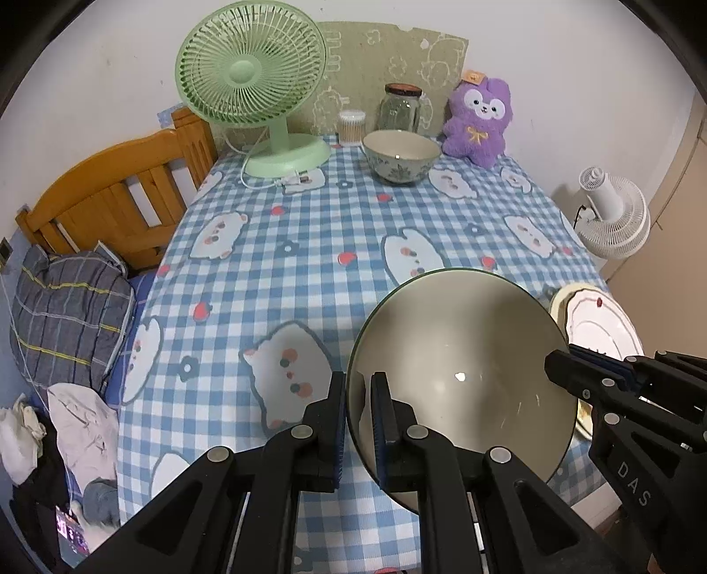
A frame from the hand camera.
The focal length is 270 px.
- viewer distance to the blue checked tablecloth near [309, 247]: 32.6 centimeters
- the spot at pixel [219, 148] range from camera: 49.5 centimeters
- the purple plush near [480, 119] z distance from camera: 40.4 centimeters
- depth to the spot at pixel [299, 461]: 7.0 centimeters
